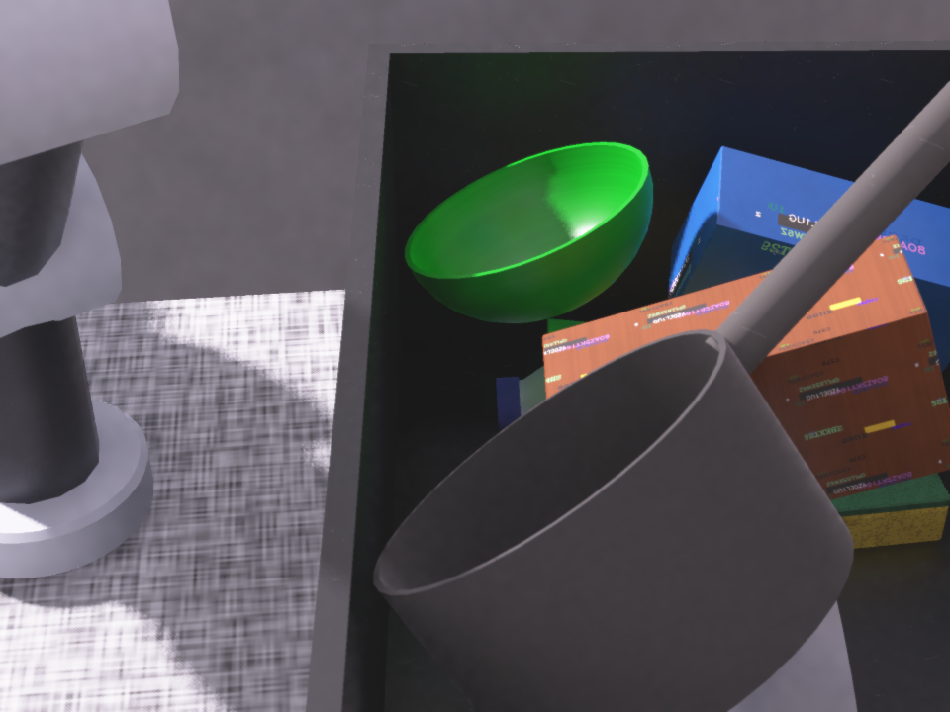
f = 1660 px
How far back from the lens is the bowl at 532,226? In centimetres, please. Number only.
95
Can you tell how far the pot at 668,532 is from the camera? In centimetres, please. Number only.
59
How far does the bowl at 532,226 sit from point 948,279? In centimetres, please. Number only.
23
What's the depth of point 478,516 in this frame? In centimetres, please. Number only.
74
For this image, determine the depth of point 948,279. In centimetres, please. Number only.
91
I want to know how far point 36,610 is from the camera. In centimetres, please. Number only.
91
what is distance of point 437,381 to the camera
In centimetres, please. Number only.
107
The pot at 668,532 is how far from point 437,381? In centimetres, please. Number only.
49
